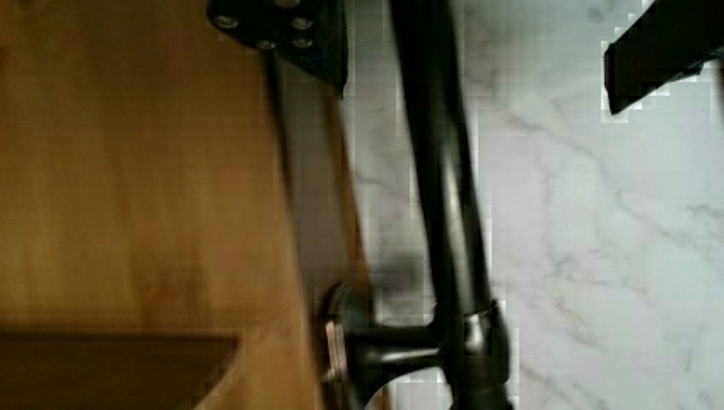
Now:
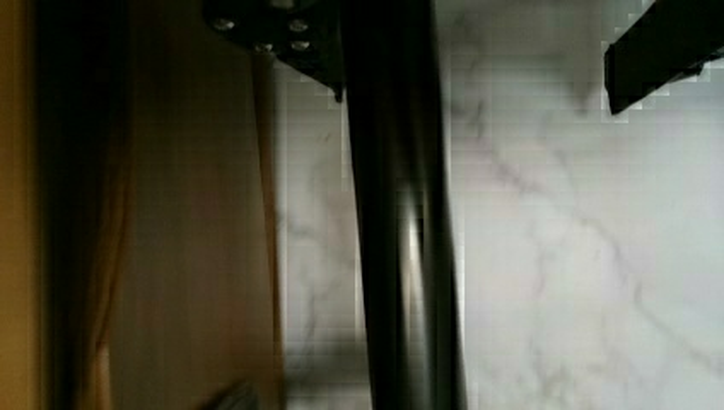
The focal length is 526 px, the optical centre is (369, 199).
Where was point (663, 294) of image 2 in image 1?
[637, 194]
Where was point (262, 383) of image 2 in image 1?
[359, 285]
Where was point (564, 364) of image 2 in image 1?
[570, 252]
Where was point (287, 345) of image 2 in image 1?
[368, 263]
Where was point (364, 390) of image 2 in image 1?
[427, 287]
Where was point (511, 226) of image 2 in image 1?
[522, 158]
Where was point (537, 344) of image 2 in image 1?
[549, 240]
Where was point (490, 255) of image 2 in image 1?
[509, 180]
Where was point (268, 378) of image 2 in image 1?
[362, 283]
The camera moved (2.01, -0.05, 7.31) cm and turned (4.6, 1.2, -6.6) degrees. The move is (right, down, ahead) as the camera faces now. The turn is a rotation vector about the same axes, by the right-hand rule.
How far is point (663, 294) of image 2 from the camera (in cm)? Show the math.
Same point in image 1: (637, 194)
Lens distortion: small
Without the rotation = (637, 194) rotated by (-4.6, -1.2, 6.6) degrees = (621, 266)
Shift in x = 621 − 663 = -42 px
Pixels from centre = 621 − 369 = 252 px
Depth = (focal length × move right − pixels from centre × move ahead) ÷ shift = (526 × 2.01 − 252 × 7.31) ÷ (-42) = (1057.26 − 1842.12) ÷ (-42) = -784.86 ÷ (-42) = 18.7 cm
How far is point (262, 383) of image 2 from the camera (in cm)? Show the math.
Same point in image 1: (359, 285)
Lens distortion: small
Without the rotation = (359, 285) rotated by (-4.6, -1.2, 6.6) degrees = (335, 327)
Shift in x = 335 − 262 = 73 px
Pixels from centre = 335 − 369 = -34 px
Depth = (focal length × move right − pixels from centre × move ahead) ÷ shift = (526 × 2.01 − (-34) × 7.31) ÷ 73 = (1057.26 − (-248.54)) ÷ 73 = 1305.8 ÷ 73 = 17.9 cm
